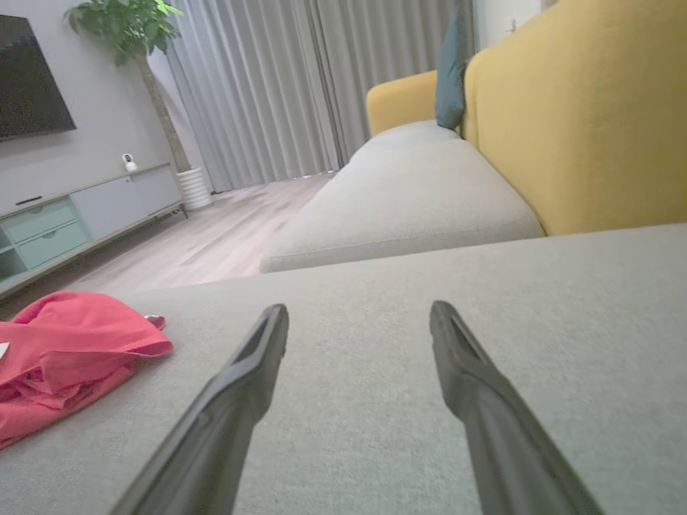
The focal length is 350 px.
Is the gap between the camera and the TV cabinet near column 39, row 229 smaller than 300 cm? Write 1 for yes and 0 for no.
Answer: 1
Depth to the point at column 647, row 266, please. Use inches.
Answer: around 12.0 in
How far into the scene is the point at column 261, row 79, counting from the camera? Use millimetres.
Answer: around 3700 mm
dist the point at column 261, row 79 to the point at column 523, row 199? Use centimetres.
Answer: around 363.9 cm
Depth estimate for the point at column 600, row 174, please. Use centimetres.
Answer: around 49.1 cm
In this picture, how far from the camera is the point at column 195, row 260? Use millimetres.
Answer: around 1985 mm
